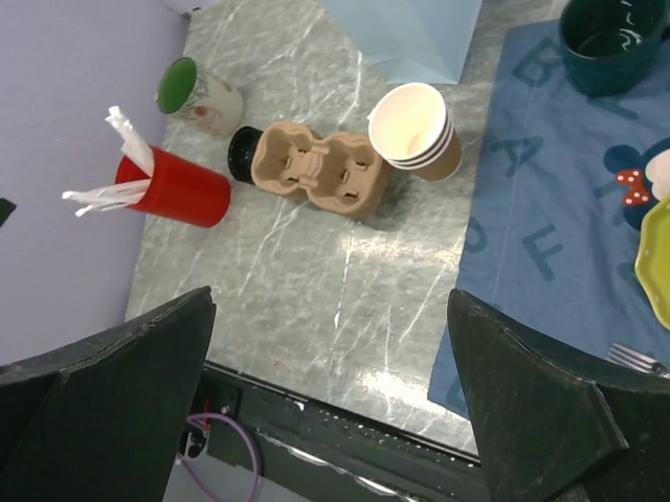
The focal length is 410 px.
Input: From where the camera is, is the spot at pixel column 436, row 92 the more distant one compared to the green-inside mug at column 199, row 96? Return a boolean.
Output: False
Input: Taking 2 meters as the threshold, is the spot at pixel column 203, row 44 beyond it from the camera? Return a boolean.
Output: False
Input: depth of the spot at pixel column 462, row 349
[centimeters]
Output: About 13.1 centimeters.
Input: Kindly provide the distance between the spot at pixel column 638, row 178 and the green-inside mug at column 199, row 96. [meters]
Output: About 0.626 meters.
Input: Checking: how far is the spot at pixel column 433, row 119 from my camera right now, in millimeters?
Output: About 433 millimeters.
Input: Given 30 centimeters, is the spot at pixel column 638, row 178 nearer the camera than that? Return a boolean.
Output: False
